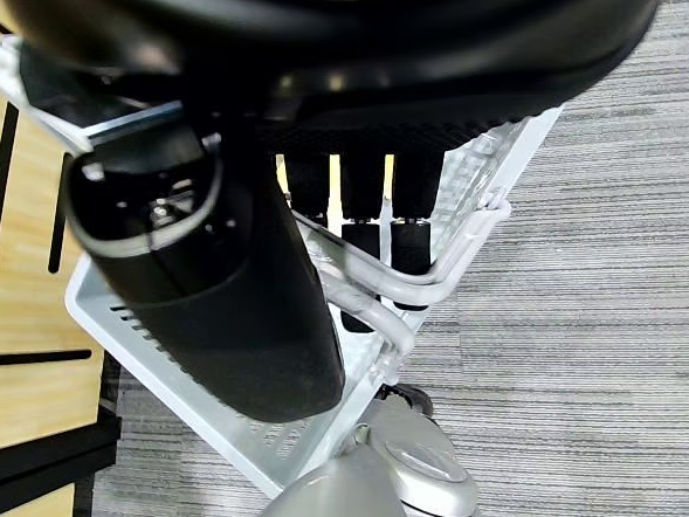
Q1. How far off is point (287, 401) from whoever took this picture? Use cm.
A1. 10.9 centimetres

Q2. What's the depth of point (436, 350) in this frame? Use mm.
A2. 590 millimetres

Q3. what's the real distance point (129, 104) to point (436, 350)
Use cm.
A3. 59.3 centimetres

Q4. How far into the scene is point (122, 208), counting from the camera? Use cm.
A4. 6.1 centimetres

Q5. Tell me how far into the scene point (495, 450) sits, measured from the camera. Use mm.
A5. 550 millimetres

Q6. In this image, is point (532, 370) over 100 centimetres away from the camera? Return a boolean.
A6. false

